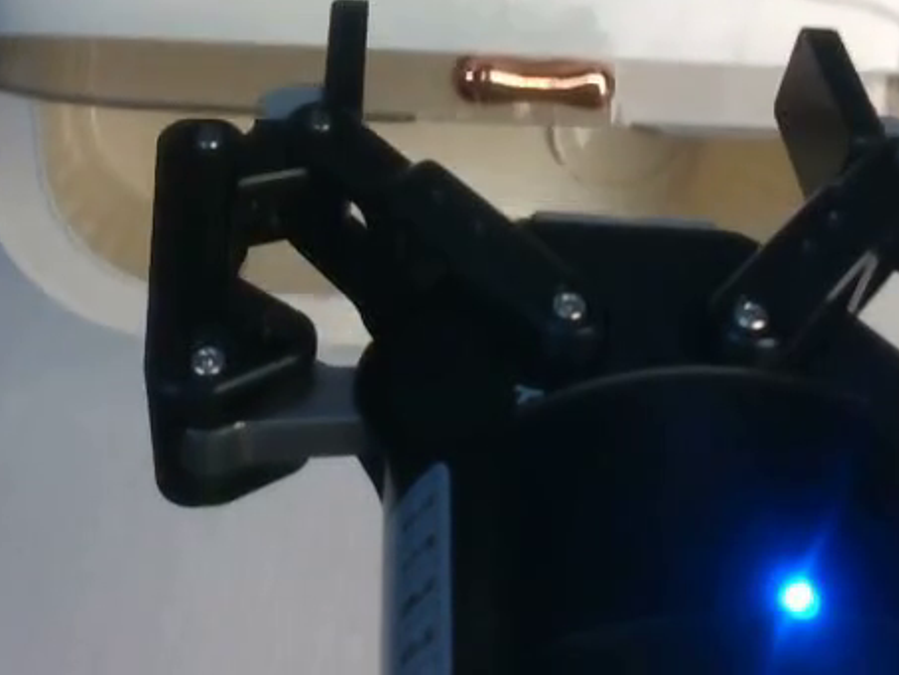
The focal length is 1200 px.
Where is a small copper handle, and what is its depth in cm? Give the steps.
Position in the image: (580, 84)
Endpoints: (453, 79), (611, 85)
Size in pixels = √((611 − 453)² + (85 − 79)²) = 158 px
True size ≈ 4.4 cm
Distance = focal length × true size ÷ size in pixels = 1200 × 4.4 ÷ 158 = 33.4 cm
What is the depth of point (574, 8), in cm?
32.7
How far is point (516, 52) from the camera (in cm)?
32.7
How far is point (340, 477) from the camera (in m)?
0.638
